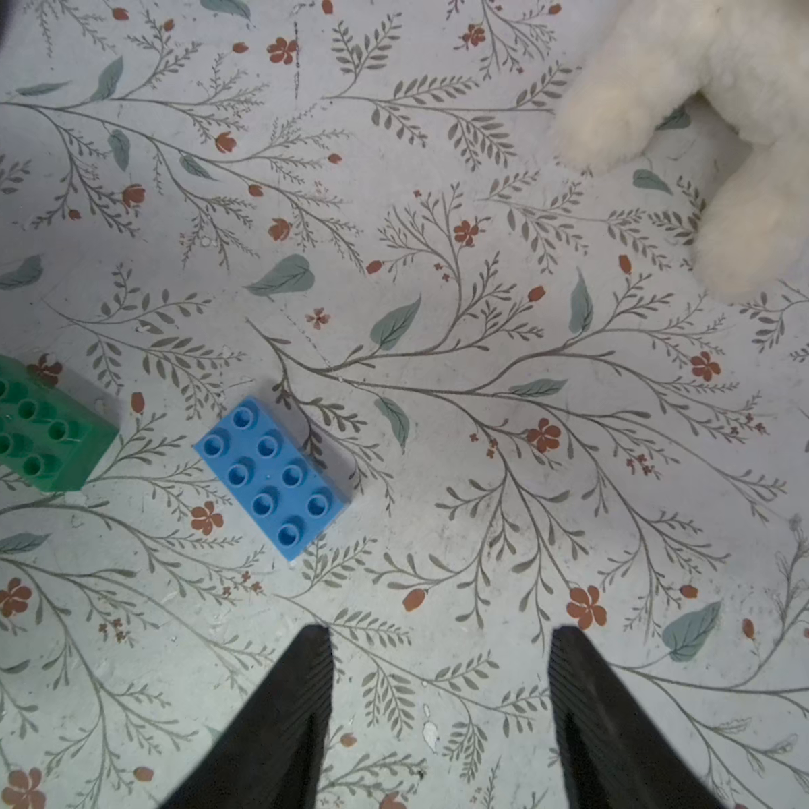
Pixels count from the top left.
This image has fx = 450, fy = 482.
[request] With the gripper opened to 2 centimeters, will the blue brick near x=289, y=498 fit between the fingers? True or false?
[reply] false
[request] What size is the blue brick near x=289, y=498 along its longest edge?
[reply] Taking its longest dimension, the blue brick near x=289, y=498 measures about 6.4 centimeters.
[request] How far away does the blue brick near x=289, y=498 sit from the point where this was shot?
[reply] Looking through the camera, the blue brick near x=289, y=498 is about 19.6 centimeters away.
